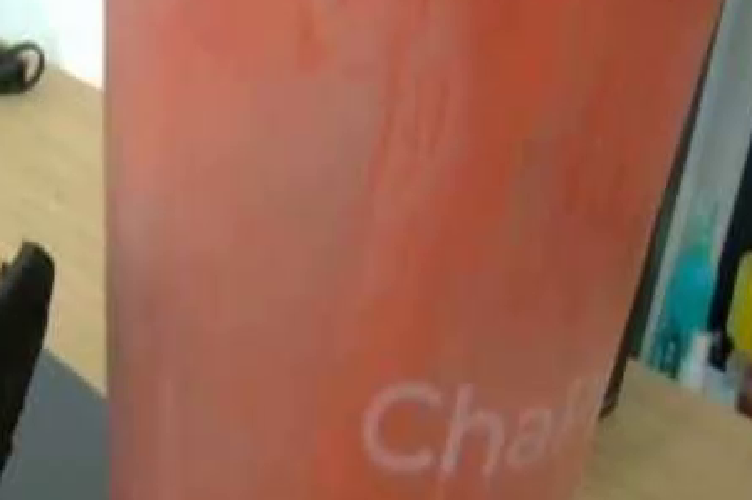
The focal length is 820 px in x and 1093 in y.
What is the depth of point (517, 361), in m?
0.09
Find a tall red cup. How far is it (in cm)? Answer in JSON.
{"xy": [408, 62], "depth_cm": 7.5}
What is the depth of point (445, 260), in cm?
8.1
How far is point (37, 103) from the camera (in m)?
0.66
